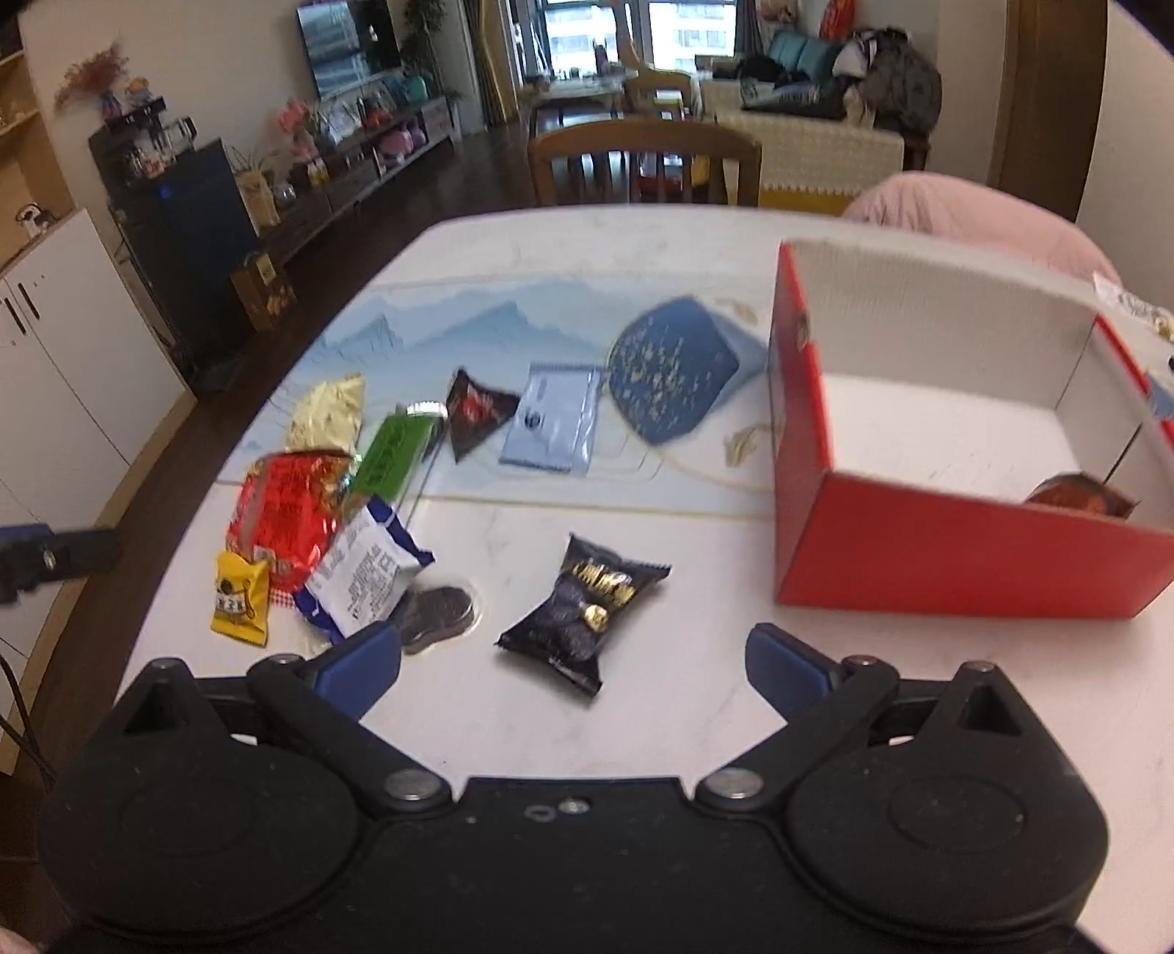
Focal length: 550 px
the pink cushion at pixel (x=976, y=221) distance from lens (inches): 24
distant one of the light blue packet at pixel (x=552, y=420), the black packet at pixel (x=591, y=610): light blue packet
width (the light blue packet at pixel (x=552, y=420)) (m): 0.05
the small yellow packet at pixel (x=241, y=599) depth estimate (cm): 29
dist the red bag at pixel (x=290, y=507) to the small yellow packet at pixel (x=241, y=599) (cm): 7
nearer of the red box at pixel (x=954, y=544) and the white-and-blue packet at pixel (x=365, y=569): red box
